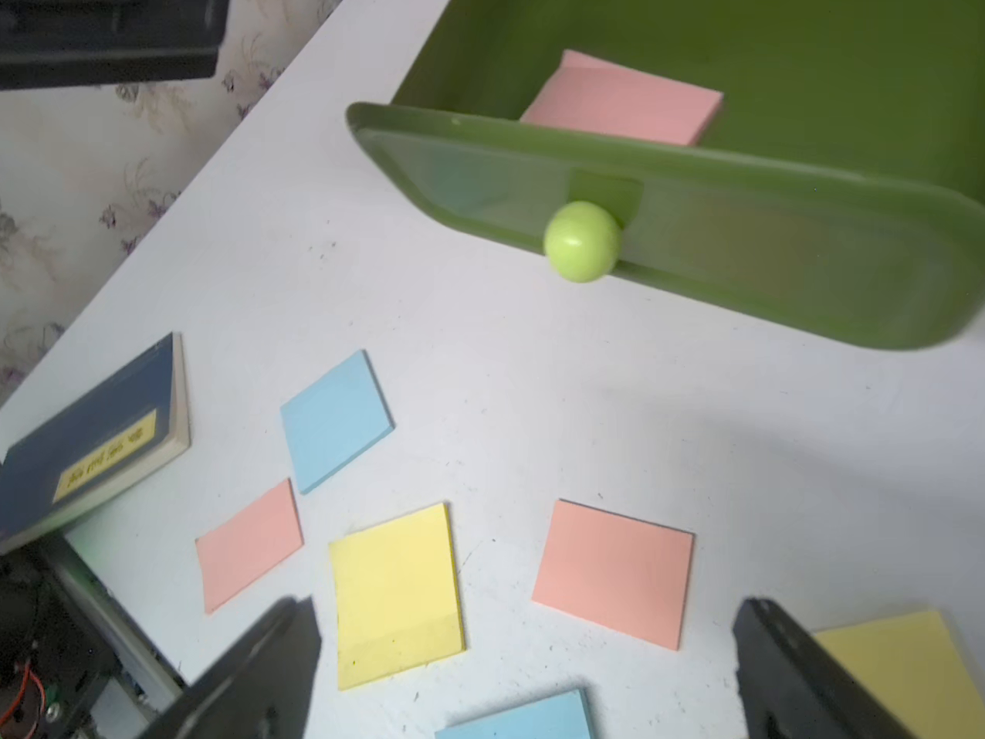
Prompt: Which side of the frame should the arm head for if it wants to avoid the light blue sticky note located at (335, 418): left or right?
Response: Right.

Prompt: If the arm is centered on the light blue sticky note located at (335, 418) and needs to be centered on the pink sticky note located at (613, 570), does it move right or left in the camera view?
Response: Right.

Prompt: Reading the picture as a north-up map, is the light blue sticky note located at (335, 418) further north than the pink sticky note located at (613, 570)?
Response: Yes.

